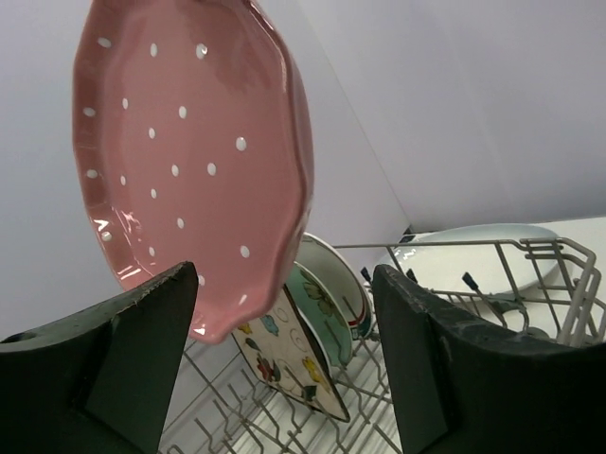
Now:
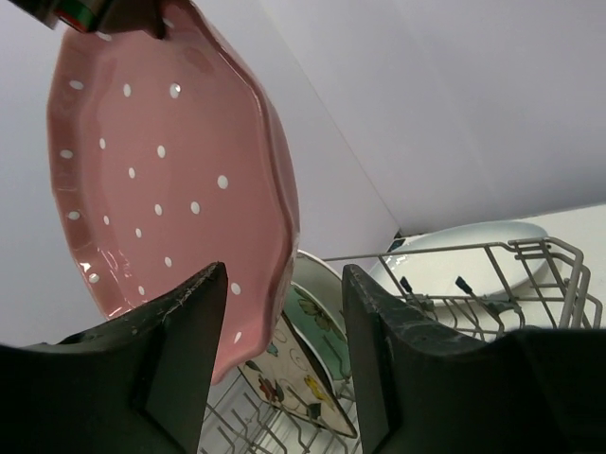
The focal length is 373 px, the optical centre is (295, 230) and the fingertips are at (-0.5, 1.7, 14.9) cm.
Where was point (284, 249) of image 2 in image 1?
[296, 213]
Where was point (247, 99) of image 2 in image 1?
[273, 59]
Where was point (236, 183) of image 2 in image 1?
[254, 146]
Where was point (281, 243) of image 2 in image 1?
[294, 207]
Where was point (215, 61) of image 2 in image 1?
[244, 20]
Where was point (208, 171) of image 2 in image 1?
[228, 133]
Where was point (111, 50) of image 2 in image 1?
[141, 9]
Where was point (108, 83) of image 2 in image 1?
[135, 43]
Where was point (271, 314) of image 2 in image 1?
[277, 279]
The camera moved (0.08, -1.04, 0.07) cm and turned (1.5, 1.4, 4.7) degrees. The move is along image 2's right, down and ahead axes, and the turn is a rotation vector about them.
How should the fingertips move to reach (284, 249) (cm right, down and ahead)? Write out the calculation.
Same point in image 1: (296, 213)
Lens distortion: small
With the camera's turn undone = (296, 213) rotated by (-1.5, -1.4, -4.7) degrees = (286, 223)
Shift in y = 223 - 249 = -26 px
Pixels from centre = 223 - 230 = -7 px
Depth = (focal length × move down - pixels from centre × move ahead) / shift = (373 × (-1.04) - (-7) × 0.07) / (-26) = (-387.92 - (-0.49)) / (-26) = -387.43 / (-26) = 14.9 cm
Right of the camera = (x - centre x) × depth / focal length = (284 - 295) × 14.9 / 373 = -0.4 cm
Down from the camera = (y - centre y) × depth / focal length = (249 - 230) × 14.9 / 373 = 0.8 cm
From the fingertips = (right, down, depth) - fingertips = (-0.4, 0.8, 14.9) - (-0.5, 1.7, 14.9) = (0.1, -0.9, 0.0) cm
Between the fingers? maybe
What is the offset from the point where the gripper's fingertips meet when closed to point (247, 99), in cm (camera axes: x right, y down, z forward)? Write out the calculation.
Same point in image 1: (273, 59)
Lens distortion: small
With the camera's turn undone = (273, 59) rotated by (-1.5, -1.4, -4.7) degrees = (251, 73)
Shift in y = 73 - 99 = -26 px
Pixels from centre = 73 - 230 = -157 px
Depth = (focal length × move down - pixels from centre × move ahead) / shift = (373 × (-1.04) - (-157) × 0.07) / (-26) = (-387.92 - (-10.99)) / (-26) = -376.93 / (-26) = 14.5 cm
Right of the camera = (x - centre x) × depth / focal length = (247 - 295) × 14.5 / 373 = -1.9 cm
Down from the camera = (y - centre y) × depth / focal length = (99 - 230) × 14.5 / 373 = -5.1 cm
From the fingertips = (right, down, depth) - fingertips = (-1.9, -5.1, 14.5) - (-0.5, 1.7, 14.9) = (-1.4, -6.8, -0.4) cm
Between the fingers? no
